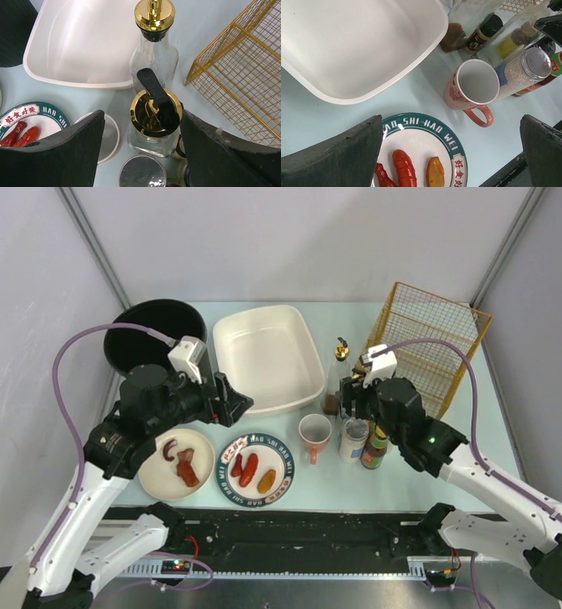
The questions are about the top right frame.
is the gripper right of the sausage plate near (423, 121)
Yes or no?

yes

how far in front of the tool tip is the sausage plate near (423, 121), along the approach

approximately 15.2 centimetres

